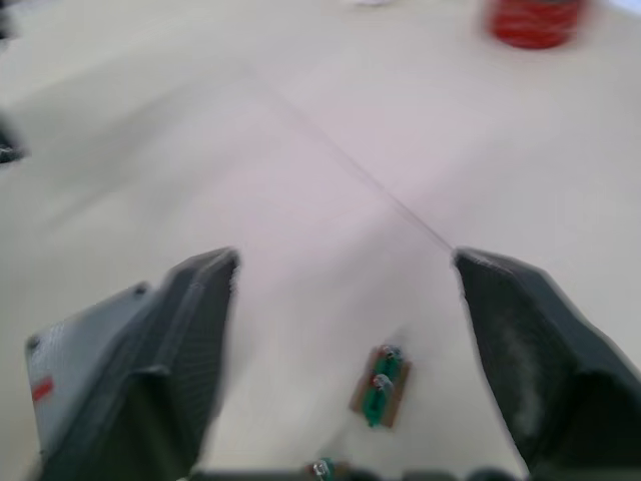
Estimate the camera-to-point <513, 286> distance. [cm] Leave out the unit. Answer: 7.3
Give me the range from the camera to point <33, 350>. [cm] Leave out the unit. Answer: 21.1
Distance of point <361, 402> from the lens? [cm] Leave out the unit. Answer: 23.1
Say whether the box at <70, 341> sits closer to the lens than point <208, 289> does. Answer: Nope.
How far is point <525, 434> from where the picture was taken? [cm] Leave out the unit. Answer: 7.0
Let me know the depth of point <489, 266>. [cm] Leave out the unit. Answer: 8.4
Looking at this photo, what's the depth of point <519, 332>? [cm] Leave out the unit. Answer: 7.1
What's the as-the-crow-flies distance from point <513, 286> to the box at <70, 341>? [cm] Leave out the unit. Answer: 22.9
